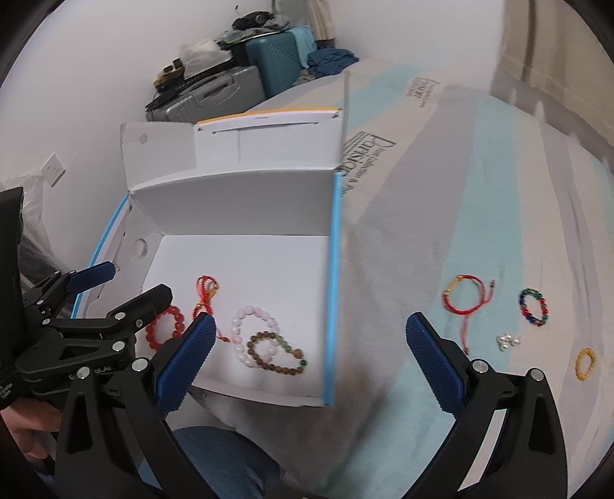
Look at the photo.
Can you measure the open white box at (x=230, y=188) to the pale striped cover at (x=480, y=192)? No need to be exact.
46 cm.
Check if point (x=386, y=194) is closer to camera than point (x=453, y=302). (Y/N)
N.
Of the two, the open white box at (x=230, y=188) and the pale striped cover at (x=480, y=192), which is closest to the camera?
The open white box.
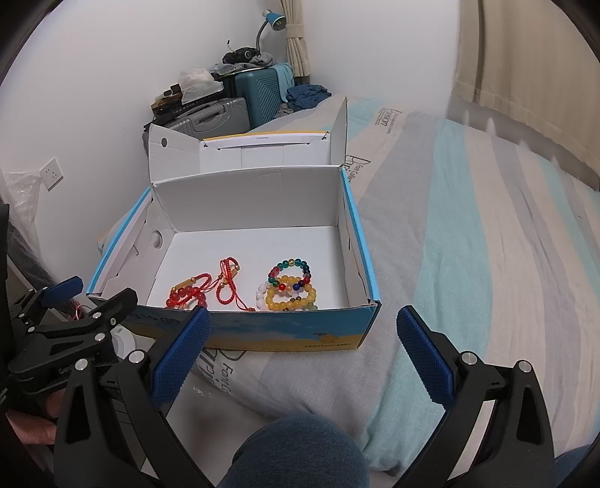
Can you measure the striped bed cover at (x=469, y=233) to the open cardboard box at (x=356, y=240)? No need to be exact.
33 cm.
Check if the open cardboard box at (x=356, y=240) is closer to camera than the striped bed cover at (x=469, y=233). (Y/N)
Y.
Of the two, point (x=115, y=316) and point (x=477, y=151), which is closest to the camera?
Point (x=115, y=316).
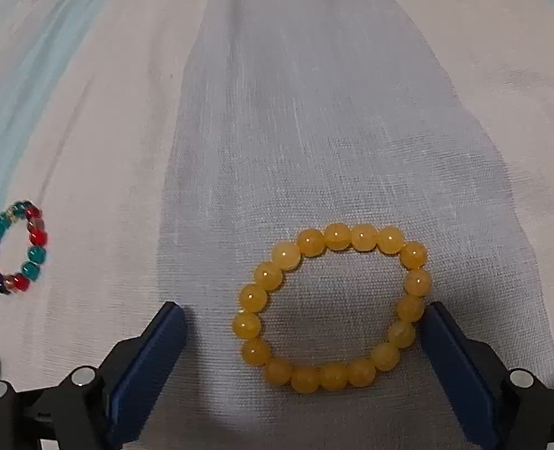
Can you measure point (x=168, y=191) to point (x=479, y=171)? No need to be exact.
14 cm.
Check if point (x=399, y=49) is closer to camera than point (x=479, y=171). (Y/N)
N.
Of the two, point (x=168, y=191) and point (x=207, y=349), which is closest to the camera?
Point (x=207, y=349).
